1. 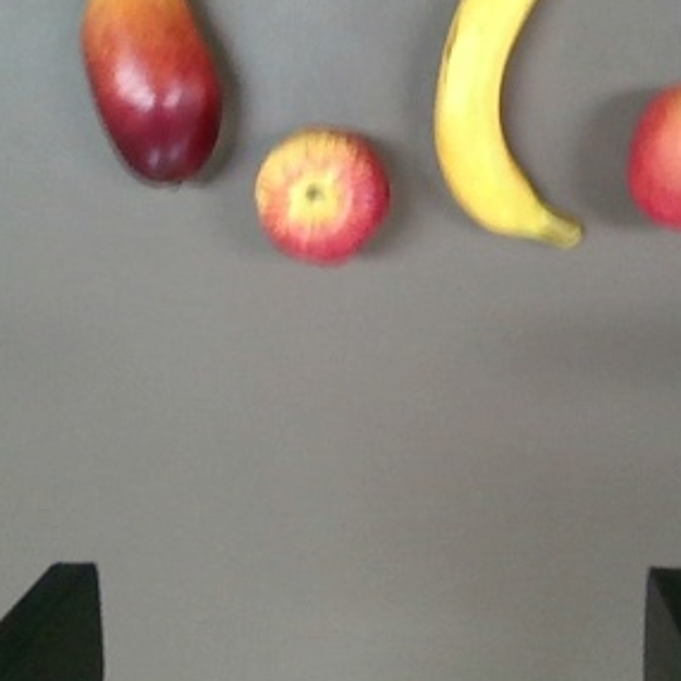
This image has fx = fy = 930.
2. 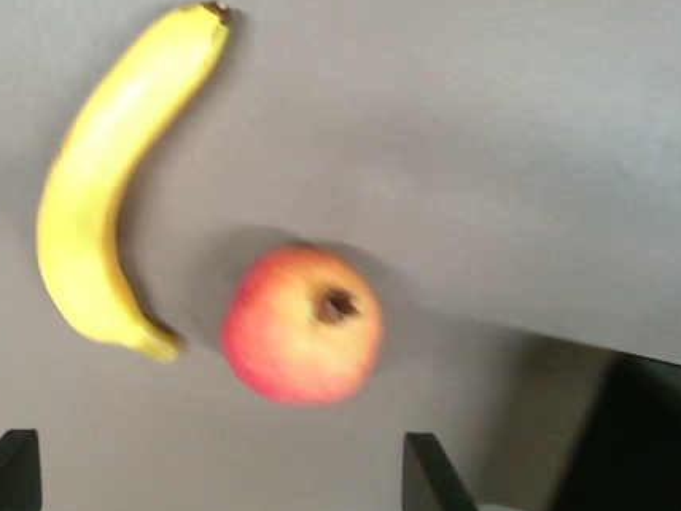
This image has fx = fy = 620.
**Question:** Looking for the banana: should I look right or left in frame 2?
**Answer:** left

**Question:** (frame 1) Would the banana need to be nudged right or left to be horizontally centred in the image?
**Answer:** left

